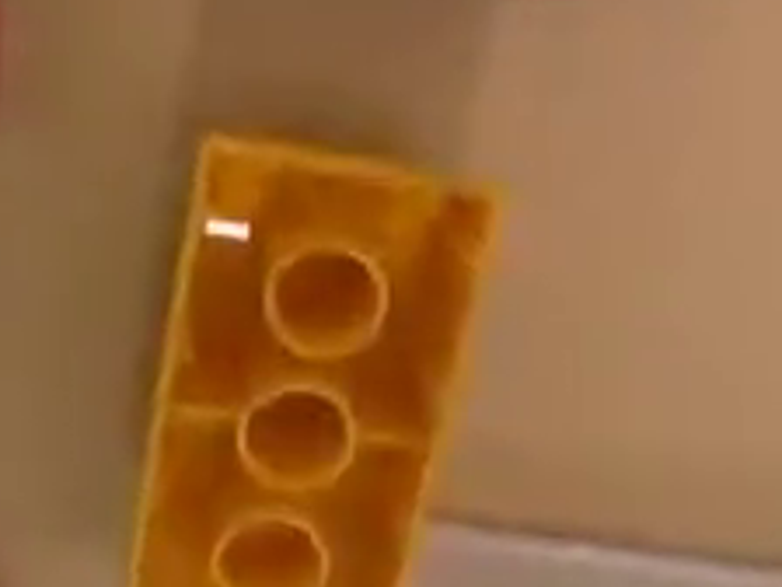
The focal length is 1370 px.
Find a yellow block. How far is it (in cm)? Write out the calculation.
Pixel: (329, 270)
Opposite edges: (158, 395), (439, 446)
Apparent size = √((439 − 158)² + (446 − 395)²) = 286 px
True size ≈ 3.2 cm
Depth = focal length × true size ÷ apparent size = 1370 × 3.2 ÷ 286 = 15.3 cm
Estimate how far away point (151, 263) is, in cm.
16.9
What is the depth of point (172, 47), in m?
0.160
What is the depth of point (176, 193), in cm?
16.6
